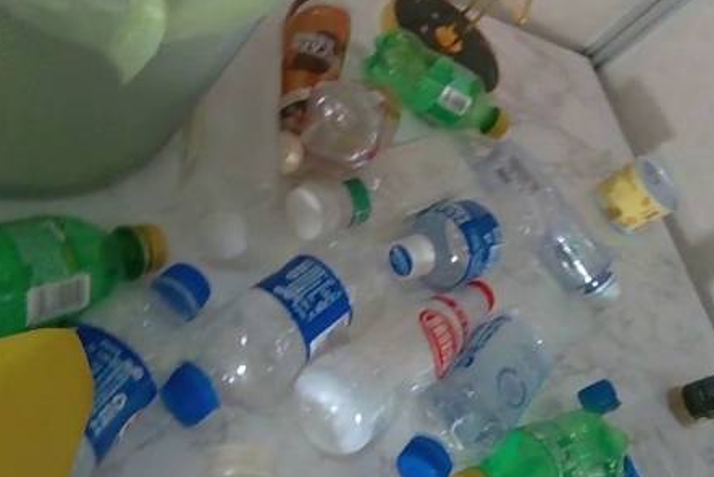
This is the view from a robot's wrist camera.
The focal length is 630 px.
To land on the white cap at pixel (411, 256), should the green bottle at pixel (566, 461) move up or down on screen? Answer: up
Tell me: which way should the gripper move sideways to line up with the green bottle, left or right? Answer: right
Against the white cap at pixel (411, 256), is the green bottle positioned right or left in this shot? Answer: right
